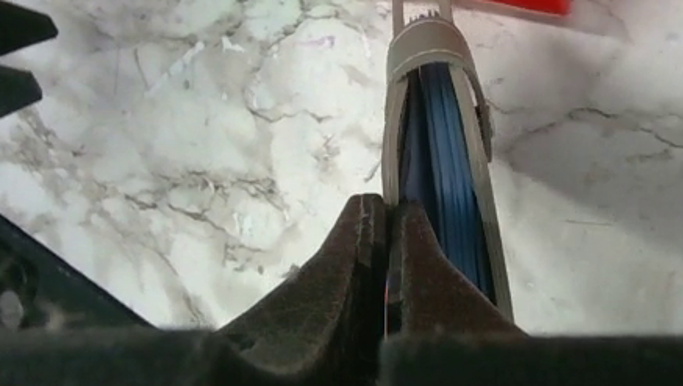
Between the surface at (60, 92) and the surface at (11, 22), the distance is 9.3 cm.
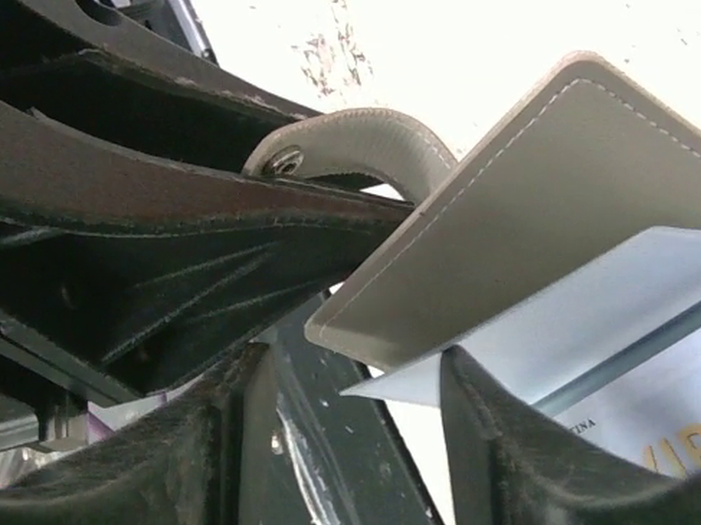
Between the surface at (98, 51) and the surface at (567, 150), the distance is 8.9 cm.
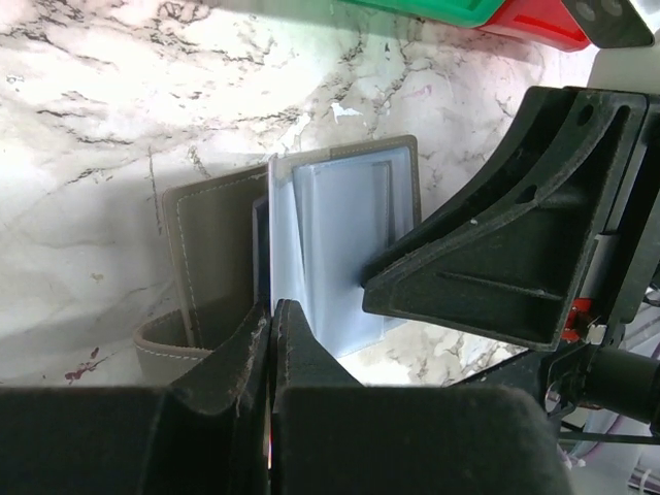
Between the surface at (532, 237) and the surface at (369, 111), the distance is 9.9 cm.
